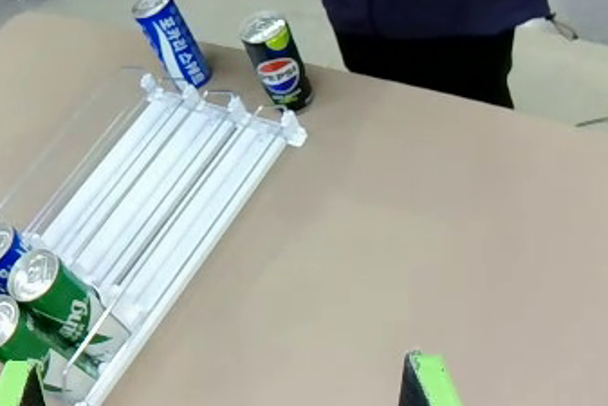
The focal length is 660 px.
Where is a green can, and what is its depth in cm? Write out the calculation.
Position in the image: (62, 302)
Endpoints: (49, 327), (86, 285)
Size in pixels = √((86 - 49)² + (327 - 285)²) = 56 px
Physical size ≈ 4.9 cm
Distance from the camera = focal length × physical size / size in pixels = 660 × 4.9 / 56 = 57.8 cm
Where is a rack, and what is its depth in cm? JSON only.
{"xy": [134, 212], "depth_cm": 72.8}
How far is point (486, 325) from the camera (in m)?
0.510
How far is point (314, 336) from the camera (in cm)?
56.3
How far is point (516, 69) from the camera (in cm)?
177.7
